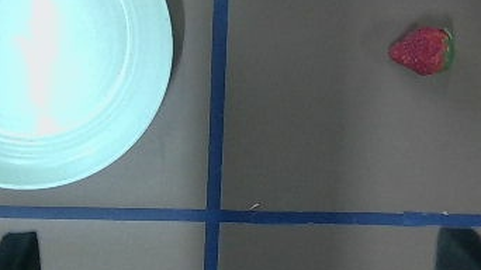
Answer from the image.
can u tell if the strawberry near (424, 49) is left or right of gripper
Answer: right
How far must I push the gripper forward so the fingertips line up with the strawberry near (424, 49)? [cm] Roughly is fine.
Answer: 26 cm
